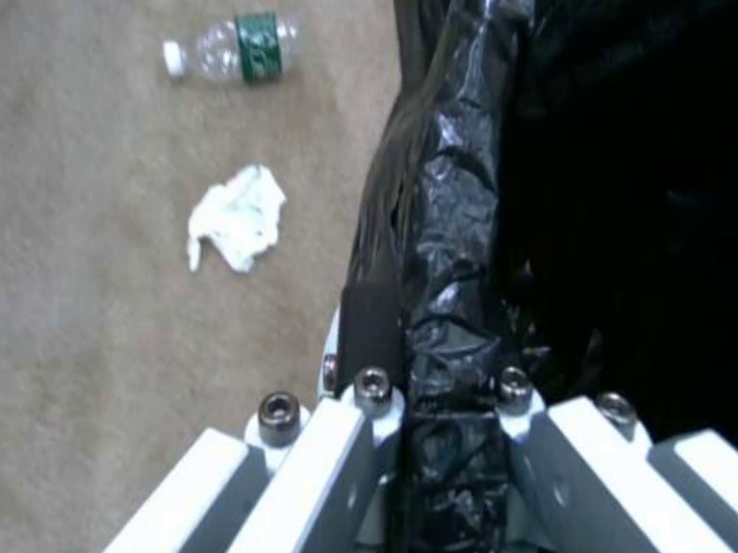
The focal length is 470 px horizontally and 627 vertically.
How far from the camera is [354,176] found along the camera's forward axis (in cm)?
61.0

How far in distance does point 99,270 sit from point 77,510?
186 millimetres

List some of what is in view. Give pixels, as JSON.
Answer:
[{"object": "clear green-labelled bottle", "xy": [240, 48]}]

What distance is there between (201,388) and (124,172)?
0.224 meters

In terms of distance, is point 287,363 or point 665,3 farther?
point 287,363

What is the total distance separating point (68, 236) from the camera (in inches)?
20.22

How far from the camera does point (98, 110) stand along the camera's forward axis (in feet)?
1.886

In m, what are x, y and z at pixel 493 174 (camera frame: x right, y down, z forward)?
(0.031, -0.019, 0.114)

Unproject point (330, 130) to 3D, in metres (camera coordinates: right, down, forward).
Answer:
(-0.051, -0.148, 0.631)

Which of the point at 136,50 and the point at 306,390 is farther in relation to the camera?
the point at 136,50

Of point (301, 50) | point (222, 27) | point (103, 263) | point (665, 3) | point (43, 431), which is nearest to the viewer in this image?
point (665, 3)

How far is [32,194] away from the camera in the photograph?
52.1 cm

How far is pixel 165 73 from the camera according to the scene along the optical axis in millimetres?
613

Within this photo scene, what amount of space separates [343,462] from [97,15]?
0.715m

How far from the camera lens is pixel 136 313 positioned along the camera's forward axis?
1.641 ft

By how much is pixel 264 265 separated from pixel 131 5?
1.167 ft

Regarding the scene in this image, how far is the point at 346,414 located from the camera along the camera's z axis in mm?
87

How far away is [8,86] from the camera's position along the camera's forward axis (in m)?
0.562
